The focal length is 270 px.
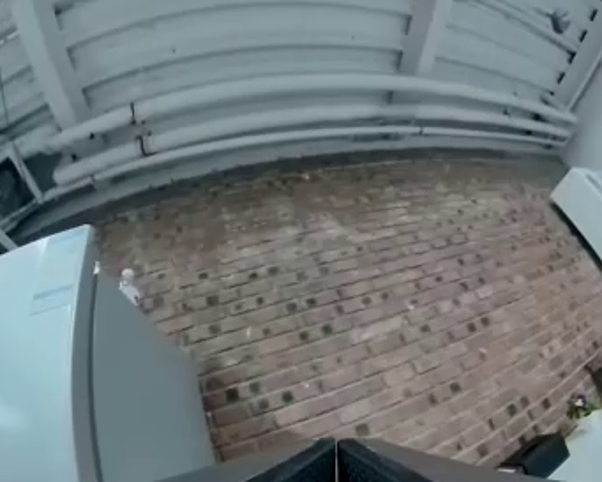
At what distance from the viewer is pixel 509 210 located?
4.390 ft

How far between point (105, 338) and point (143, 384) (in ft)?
0.400

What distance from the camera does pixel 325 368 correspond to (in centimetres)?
76.9

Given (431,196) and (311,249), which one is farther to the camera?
(431,196)

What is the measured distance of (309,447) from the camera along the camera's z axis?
80 mm

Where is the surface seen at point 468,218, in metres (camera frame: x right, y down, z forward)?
(0.861, -0.155, 1.265)

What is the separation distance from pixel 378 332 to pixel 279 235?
568 millimetres

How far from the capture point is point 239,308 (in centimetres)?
91.6

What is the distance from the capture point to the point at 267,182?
1385 millimetres

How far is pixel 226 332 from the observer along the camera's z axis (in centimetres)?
85.3

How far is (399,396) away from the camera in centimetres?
70.1

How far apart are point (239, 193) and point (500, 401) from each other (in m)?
1.418

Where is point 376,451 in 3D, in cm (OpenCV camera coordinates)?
(2.7, 7.5, 7.4)

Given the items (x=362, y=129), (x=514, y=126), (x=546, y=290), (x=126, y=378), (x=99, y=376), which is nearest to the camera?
(x=99, y=376)

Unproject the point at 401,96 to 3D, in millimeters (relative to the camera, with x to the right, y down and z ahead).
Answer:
(542, -845, 1441)

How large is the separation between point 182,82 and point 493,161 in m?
2.041

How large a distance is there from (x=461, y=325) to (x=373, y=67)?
1.609 metres

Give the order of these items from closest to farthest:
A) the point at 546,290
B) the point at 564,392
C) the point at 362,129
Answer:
1. the point at 564,392
2. the point at 546,290
3. the point at 362,129

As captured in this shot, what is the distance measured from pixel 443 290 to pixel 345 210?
1.854 feet

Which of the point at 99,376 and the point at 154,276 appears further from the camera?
the point at 154,276

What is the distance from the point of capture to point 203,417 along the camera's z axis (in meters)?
0.609

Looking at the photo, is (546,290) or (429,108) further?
(429,108)

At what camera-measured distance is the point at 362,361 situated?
78.2 cm
